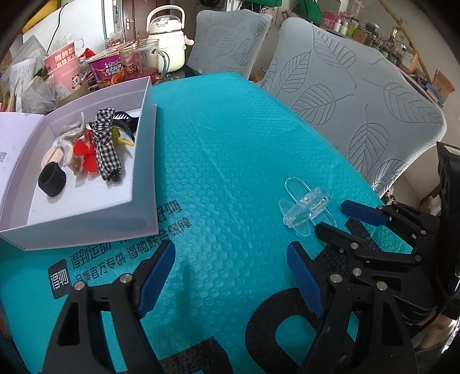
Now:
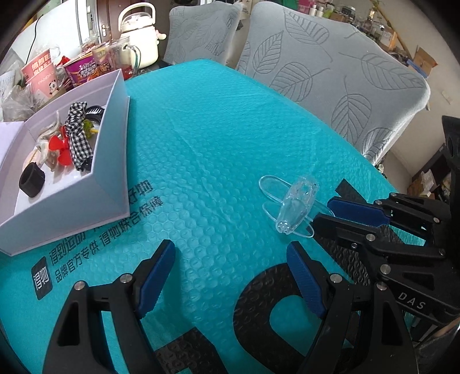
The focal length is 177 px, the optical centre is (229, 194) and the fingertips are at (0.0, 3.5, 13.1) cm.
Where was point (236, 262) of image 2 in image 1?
[253, 284]
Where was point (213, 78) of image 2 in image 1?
[240, 95]
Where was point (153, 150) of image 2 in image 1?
[182, 169]
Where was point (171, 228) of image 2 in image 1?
[198, 250]
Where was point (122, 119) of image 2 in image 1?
[150, 130]
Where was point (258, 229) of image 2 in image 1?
[275, 256]
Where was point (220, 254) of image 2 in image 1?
[241, 277]
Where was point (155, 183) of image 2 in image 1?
[184, 205]
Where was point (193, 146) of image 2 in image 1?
[221, 170]
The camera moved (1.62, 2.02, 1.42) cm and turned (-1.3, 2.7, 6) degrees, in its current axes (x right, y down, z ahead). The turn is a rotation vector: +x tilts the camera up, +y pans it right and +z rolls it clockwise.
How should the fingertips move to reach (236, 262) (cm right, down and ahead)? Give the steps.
In image 1: (253, 284)
Lens distortion: too large to triangulate
Depth by eye: about 11.9 cm
Right of the camera: about 0.5 cm
Down from the camera: about 4.8 cm
Offset = (right, down, depth) - fingertips = (0.5, 4.8, 11.9) - (0.0, 3.5, 13.1) = (0.5, 1.3, -1.2) cm
Would the fingertips close on that exact spot? yes
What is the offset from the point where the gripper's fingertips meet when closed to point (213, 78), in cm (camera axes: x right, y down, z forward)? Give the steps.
In image 1: (240, 95)
Lens distortion: too large to triangulate
Depth by eye: about 25.1 cm
Right of the camera: about -2.6 cm
Down from the camera: about -19.7 cm
Offset = (right, down, depth) - fingertips = (-2.6, -19.7, 25.1) - (0.0, 3.5, 13.1) = (-2.6, -23.2, 12.0) cm
Would the fingertips close on that exact spot? no
